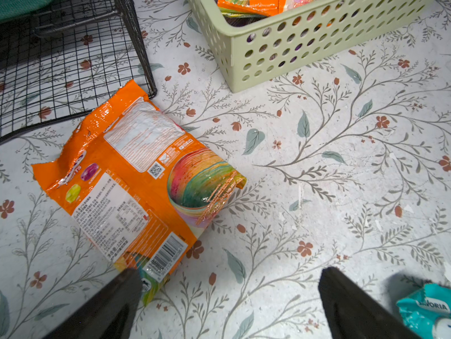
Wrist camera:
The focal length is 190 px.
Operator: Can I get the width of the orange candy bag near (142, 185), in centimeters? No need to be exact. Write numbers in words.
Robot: sixteen centimetres
